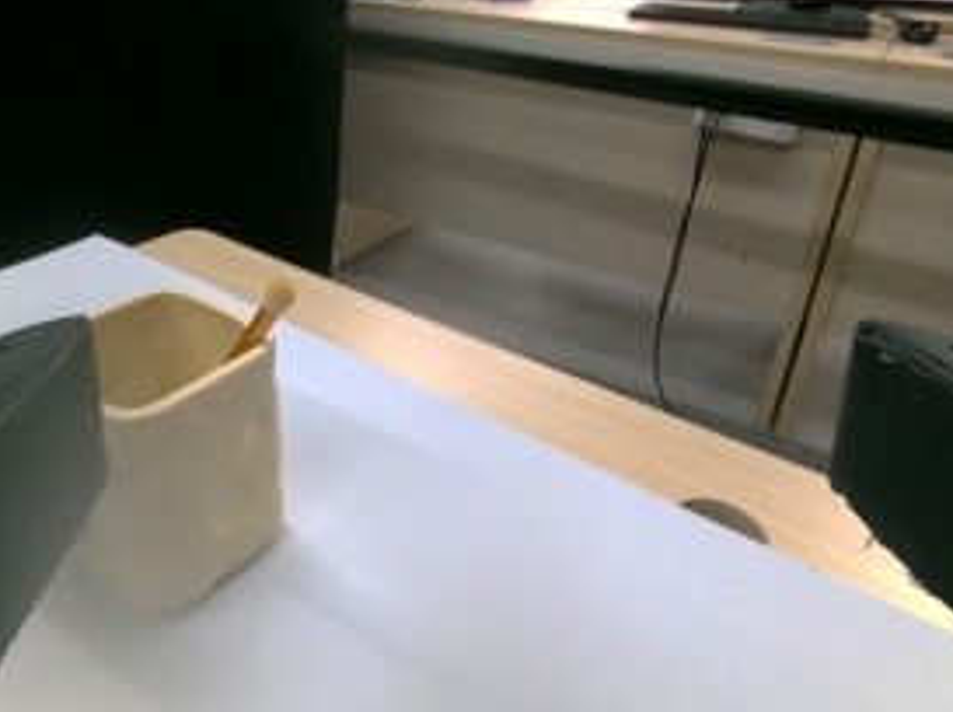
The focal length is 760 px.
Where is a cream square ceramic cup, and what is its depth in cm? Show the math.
Pixel: (190, 507)
Opposite edges: (175, 606), (193, 299)
Size in pixels = sqrt((193 - 175)**2 + (606 - 299)**2) = 308 px
True size ~ 13.2 cm
Distance = focal length * true size / size in pixels = 760 * 13.2 / 308 = 32.6 cm
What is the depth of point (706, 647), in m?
0.314
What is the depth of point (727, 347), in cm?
163.7
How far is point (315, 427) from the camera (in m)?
0.437
